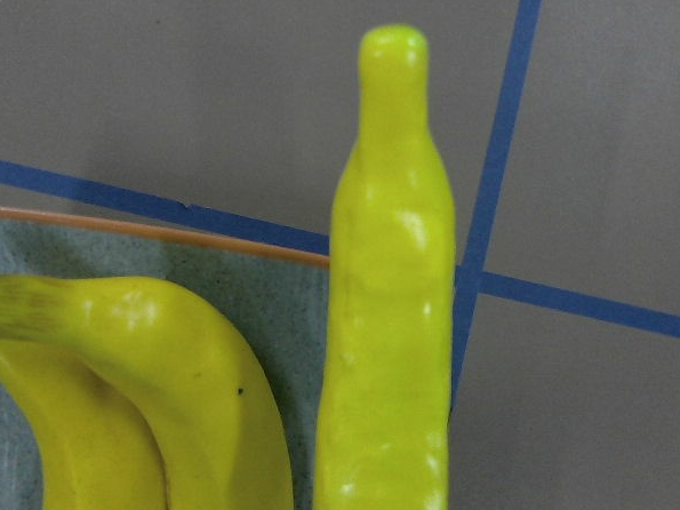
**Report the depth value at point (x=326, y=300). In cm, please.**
Estimated at 18.9 cm.

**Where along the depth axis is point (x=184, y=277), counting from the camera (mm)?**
Approximately 188 mm.

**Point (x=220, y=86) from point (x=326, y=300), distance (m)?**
I get 0.119 m.

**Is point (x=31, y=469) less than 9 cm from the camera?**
nope

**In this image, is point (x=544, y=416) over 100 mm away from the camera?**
yep

